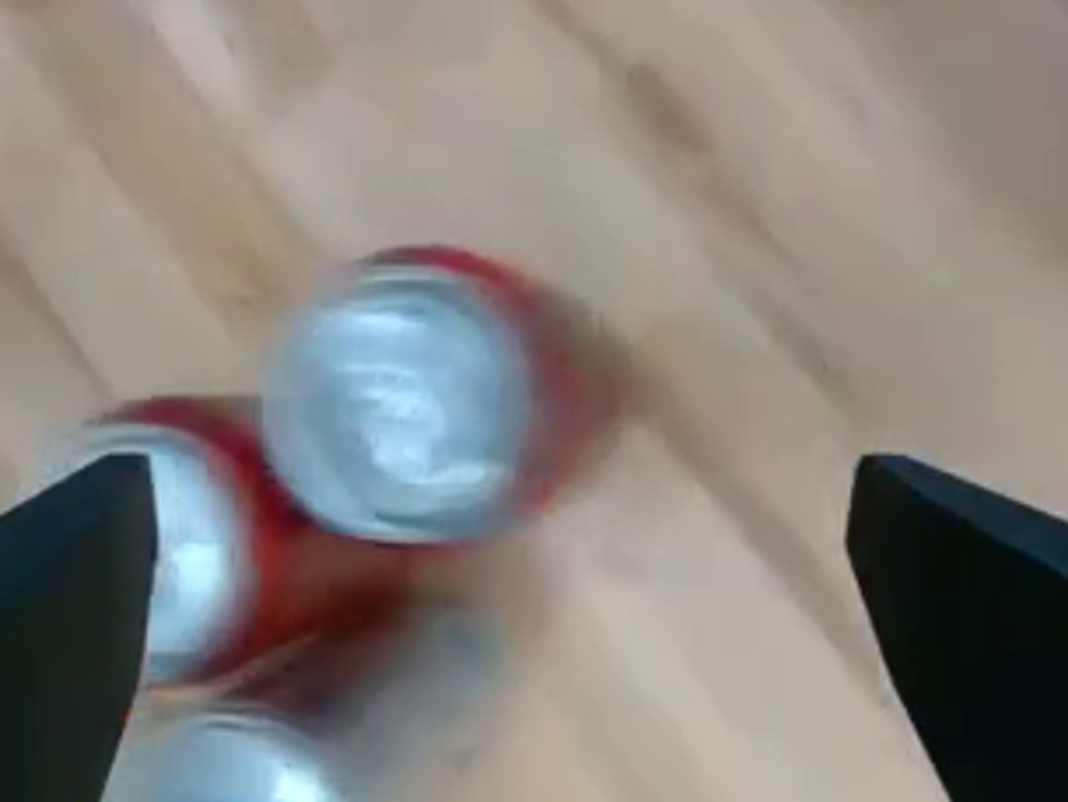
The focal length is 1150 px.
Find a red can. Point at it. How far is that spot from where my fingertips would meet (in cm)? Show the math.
Where the fingertips would meet: at (537, 518), depth ≈ 10.9 cm
Red can: at (442, 379), depth ≈ 22.2 cm
Ahead = object depth − fingertip depth = 22.2 − 10.9 = 11.3 cm
Right of the fingertips ≈ -0.7 cm
Down from the fingertips ≈ -0.8 cm
Distance = √(ahead² + right² + down²) = √(11.3² + (-0.7)² + (-0.8)²) = 11.3 cm
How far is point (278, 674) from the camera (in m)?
0.248
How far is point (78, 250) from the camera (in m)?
0.388
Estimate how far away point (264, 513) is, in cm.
24.1
